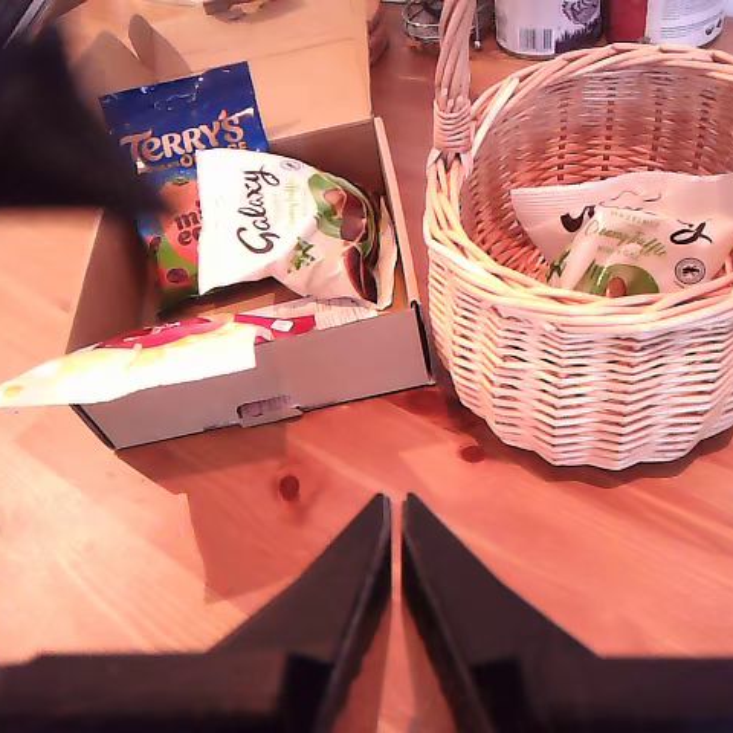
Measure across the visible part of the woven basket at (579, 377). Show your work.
Actual size ~ 22.9 cm
Opposite edges: (623, 466), (650, 46)
Apparent size = sqrt((650 - 623)**2 + (466 - 46)**2) = 421 px
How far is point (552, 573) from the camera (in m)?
0.322
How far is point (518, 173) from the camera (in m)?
0.412
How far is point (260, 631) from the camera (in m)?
0.082
